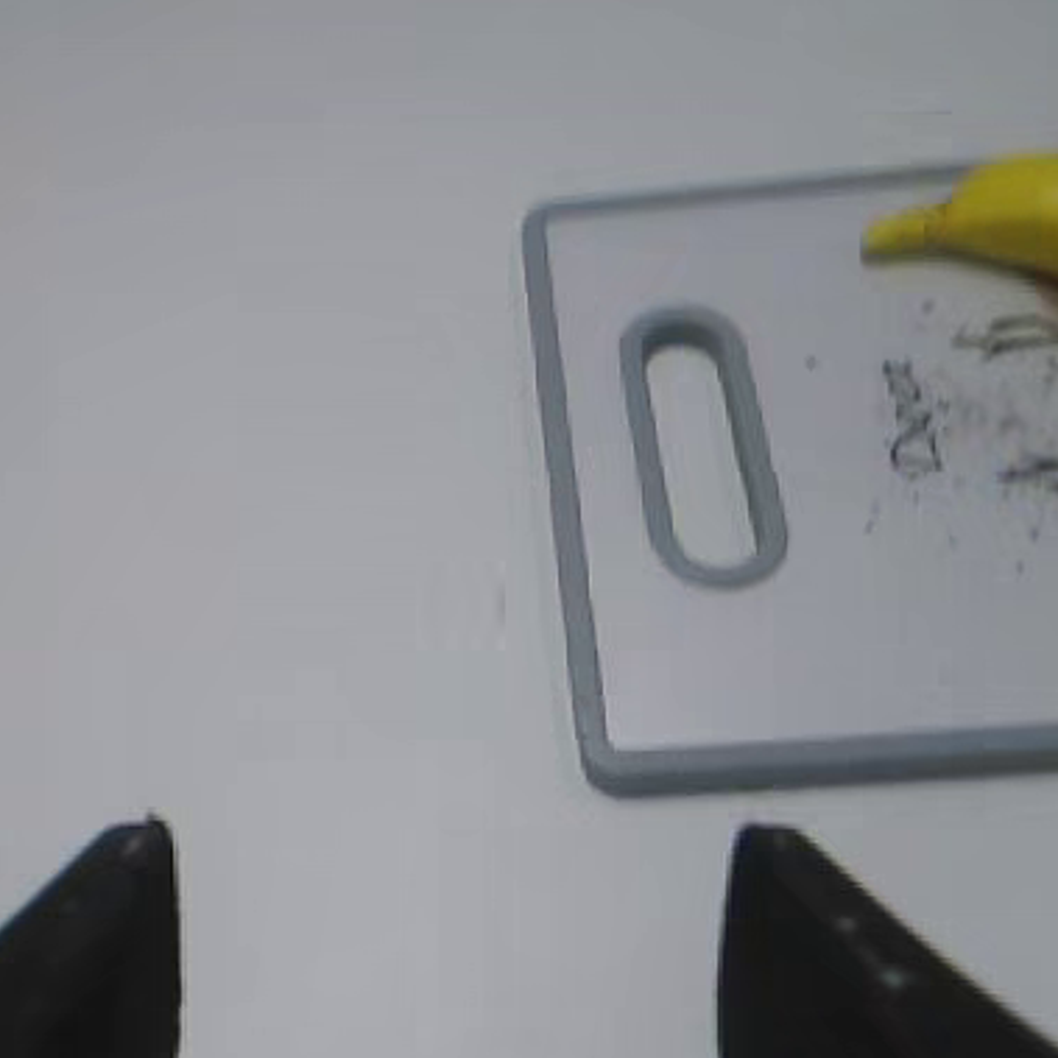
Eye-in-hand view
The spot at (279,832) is 0.000 m above the table.
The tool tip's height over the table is 0.223 m.
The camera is 0.340 m above the table.
